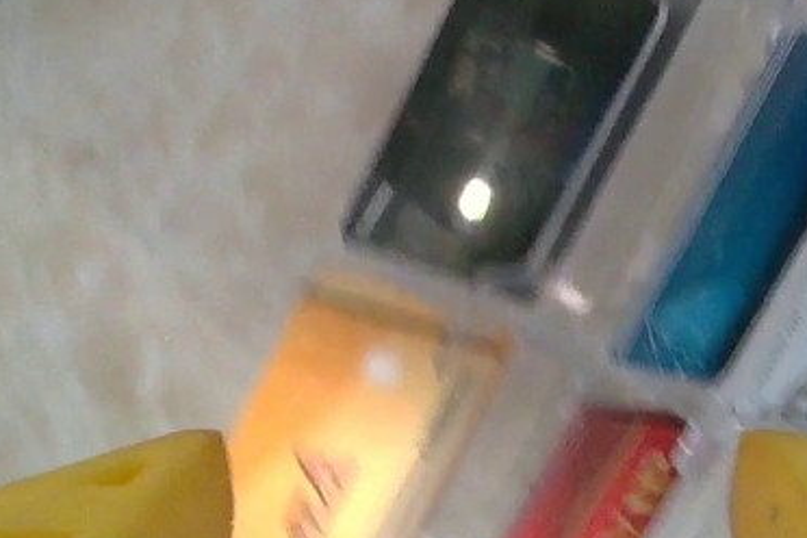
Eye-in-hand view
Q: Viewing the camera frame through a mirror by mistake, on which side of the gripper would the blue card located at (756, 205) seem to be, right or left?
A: left
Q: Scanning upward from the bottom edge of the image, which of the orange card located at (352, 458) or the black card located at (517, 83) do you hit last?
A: the black card
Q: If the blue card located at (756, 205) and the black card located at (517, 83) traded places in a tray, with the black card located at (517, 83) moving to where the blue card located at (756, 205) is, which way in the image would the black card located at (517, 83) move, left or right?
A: right
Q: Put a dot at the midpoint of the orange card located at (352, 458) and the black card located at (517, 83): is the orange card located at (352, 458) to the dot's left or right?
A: left
